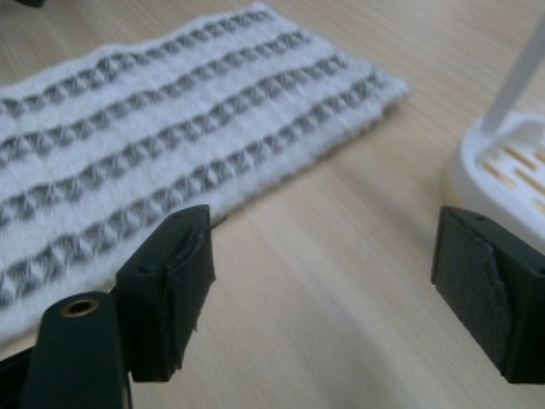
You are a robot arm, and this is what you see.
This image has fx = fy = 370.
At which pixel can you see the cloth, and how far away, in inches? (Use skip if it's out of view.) [123, 162], 7.3 inches
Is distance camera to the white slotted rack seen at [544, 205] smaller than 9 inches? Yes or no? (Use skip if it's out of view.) yes
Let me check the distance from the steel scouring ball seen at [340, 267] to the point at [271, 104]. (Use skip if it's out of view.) skip
